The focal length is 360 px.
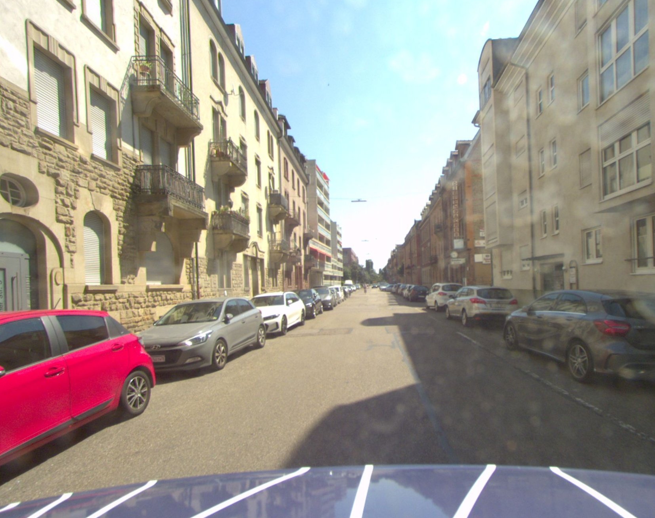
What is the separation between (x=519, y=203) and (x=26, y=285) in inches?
772

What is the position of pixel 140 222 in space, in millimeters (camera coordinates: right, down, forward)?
(-5817, -1117, 12380)

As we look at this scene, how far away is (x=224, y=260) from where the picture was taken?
1946 centimetres

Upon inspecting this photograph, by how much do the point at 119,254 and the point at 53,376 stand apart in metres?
8.43

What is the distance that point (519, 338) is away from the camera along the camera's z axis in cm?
700

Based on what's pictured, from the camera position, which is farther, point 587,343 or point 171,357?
point 171,357

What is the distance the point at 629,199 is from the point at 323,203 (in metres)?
53.4

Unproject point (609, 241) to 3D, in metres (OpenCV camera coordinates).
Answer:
(9.06, -0.57, 10.58)

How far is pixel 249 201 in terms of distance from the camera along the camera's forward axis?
79.5 ft

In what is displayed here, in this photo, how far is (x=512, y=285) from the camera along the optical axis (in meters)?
19.3

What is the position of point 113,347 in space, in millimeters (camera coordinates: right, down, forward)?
(-2635, 1127, 4807)

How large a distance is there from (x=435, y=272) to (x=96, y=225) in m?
45.7

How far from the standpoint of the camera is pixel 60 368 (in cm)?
405

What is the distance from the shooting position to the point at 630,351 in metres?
4.38

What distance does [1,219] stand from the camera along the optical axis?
8179 millimetres

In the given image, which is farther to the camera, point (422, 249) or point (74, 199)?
point (422, 249)

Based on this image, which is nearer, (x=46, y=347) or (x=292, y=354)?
(x=46, y=347)

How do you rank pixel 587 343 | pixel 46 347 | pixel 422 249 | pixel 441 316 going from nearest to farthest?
pixel 46 347 < pixel 587 343 < pixel 441 316 < pixel 422 249

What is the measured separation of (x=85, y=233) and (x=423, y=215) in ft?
187

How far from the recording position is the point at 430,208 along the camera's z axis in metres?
53.2

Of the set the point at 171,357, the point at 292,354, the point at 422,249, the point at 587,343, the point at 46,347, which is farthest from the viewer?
the point at 422,249

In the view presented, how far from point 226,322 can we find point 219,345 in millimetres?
535

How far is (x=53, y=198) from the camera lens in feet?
30.9
